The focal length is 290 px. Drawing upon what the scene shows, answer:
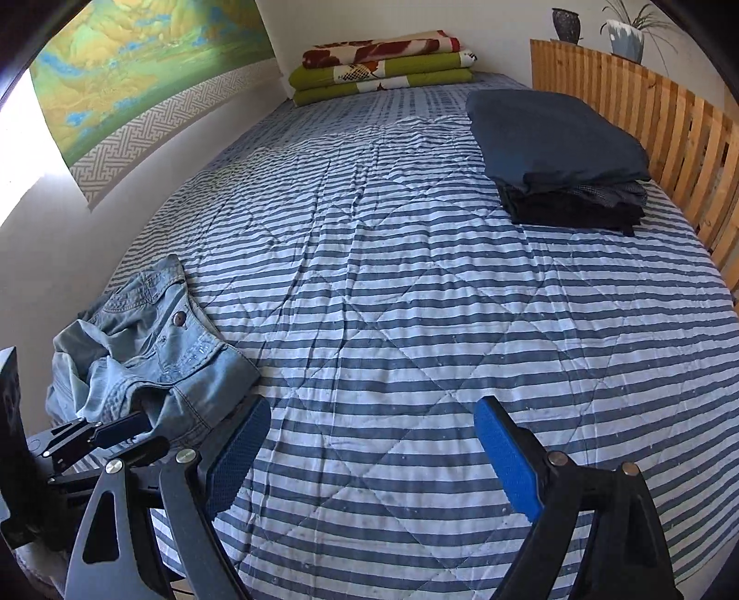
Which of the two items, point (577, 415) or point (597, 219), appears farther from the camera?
point (597, 219)

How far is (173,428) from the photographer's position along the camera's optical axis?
210mm

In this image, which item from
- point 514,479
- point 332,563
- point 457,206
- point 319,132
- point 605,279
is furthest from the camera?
point 319,132

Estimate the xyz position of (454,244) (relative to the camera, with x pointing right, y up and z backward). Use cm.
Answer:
(10.0, 9.3, -33.1)

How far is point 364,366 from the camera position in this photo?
0.873 ft

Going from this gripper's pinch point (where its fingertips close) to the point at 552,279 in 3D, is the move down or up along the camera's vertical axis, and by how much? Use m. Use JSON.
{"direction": "up", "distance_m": 0.083}

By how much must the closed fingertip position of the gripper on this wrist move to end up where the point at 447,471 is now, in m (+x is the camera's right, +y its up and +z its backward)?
(0.058, -0.081, -0.068)

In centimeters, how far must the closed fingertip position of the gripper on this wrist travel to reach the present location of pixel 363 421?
11.9

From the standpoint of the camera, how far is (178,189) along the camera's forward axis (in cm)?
79.5

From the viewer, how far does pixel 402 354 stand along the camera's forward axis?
0.871 ft

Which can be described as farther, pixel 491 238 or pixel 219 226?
pixel 219 226

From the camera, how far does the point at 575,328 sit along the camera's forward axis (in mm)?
234

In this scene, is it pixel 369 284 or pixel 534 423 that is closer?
pixel 534 423

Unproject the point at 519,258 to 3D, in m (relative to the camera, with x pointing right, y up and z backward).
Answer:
(0.172, 0.073, -0.298)

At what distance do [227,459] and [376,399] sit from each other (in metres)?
0.179

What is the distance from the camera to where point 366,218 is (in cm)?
39.2

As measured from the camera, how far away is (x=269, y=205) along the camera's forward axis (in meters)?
0.495

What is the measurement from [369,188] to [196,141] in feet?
3.245

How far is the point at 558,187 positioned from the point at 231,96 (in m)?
1.437

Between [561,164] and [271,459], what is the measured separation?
438mm

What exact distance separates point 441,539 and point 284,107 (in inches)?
75.44

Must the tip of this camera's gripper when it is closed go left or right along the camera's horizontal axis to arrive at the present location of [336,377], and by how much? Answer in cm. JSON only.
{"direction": "left", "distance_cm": 3.5}

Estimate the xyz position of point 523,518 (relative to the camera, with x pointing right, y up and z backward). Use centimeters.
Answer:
(11.6, -15.1, -15.9)

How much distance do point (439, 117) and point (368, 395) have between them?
726 millimetres

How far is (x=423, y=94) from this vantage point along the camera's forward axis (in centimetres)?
87.3

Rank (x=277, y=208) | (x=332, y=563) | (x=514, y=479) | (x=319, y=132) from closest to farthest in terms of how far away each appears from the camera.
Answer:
(x=514, y=479) < (x=332, y=563) < (x=277, y=208) < (x=319, y=132)

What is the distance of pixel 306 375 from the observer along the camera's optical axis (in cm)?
27.3
